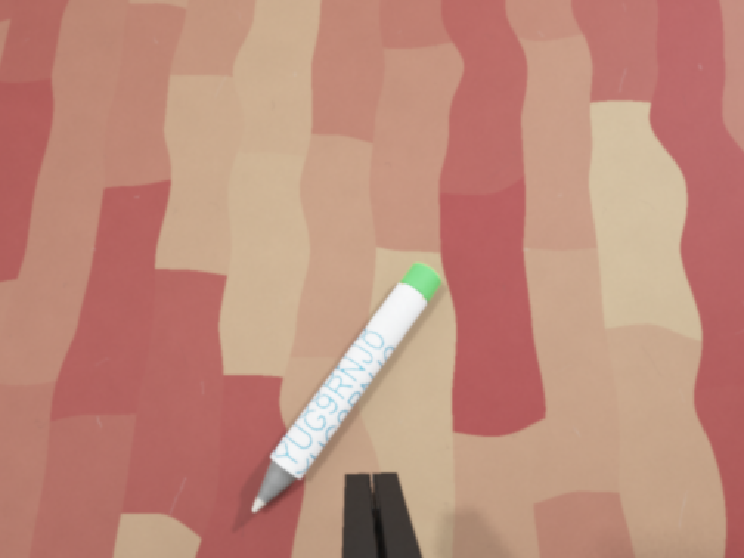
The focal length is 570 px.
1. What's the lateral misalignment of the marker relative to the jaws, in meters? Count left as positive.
0.003
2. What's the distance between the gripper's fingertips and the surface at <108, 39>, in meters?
0.325
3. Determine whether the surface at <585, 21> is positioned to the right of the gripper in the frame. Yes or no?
Yes.
